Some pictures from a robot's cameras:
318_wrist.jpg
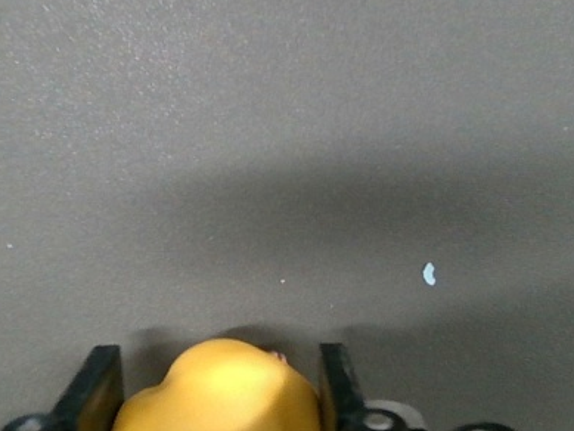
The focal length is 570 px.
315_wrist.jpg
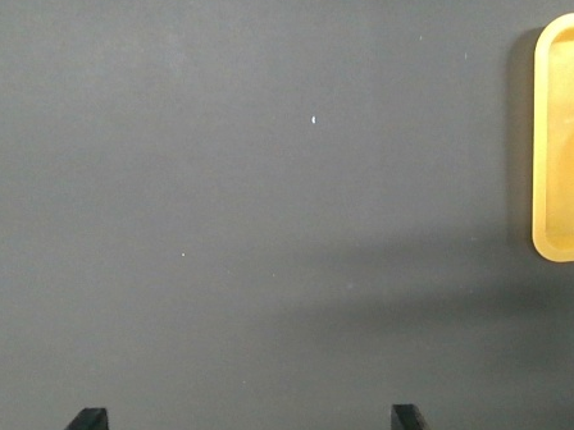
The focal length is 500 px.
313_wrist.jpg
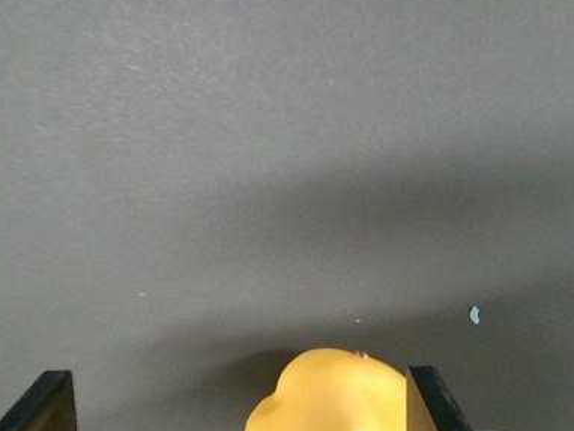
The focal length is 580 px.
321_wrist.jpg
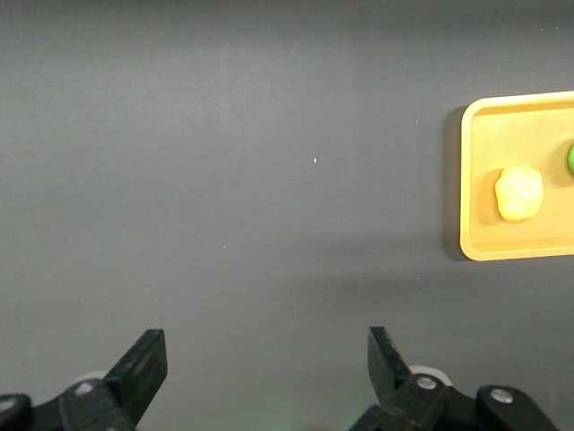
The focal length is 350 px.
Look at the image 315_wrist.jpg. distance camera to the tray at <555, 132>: 56.6 centimetres
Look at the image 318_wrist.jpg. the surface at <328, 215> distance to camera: 17.3 centimetres
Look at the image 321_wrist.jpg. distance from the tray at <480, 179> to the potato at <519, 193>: 6.4 centimetres
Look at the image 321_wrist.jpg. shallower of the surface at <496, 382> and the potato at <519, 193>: the potato at <519, 193>
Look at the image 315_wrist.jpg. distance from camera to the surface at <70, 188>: 58.3 centimetres
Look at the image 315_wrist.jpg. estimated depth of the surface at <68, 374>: 62.9 centimetres
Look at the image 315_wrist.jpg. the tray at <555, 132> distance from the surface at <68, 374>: 66.3 centimetres
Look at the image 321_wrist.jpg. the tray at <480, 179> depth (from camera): 58.7 centimetres
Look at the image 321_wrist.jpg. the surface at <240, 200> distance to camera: 60.7 centimetres
